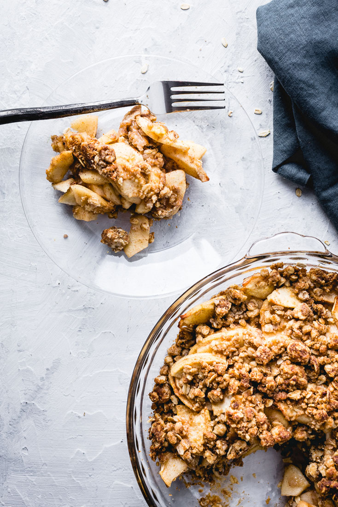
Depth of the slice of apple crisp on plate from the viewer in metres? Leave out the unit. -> 0.51
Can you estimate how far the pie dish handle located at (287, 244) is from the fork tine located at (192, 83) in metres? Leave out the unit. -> 0.16
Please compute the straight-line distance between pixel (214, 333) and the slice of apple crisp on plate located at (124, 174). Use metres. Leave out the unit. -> 0.14
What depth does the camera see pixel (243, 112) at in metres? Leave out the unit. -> 0.55
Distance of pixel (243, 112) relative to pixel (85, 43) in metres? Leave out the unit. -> 0.15
